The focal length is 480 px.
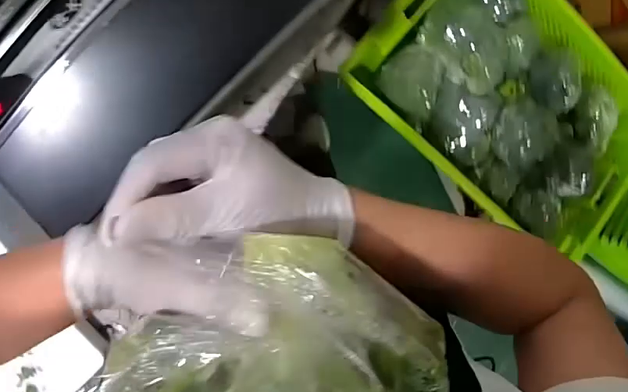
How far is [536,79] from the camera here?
2.880 ft

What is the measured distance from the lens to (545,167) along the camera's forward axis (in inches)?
33.32

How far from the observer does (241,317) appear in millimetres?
192

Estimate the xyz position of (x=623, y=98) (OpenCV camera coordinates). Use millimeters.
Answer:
(645, -182, 833)

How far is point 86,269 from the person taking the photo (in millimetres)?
236

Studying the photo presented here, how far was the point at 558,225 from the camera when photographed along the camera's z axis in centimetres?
86.2

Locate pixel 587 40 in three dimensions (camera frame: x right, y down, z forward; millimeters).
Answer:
(567, -303, 834)

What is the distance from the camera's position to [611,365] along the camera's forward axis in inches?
10.18

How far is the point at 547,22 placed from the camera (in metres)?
0.830

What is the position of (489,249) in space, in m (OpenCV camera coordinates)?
(0.110, 0.036, 0.289)

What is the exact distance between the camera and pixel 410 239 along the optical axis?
10.86 inches

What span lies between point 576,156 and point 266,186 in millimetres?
814

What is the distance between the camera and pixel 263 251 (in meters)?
0.212
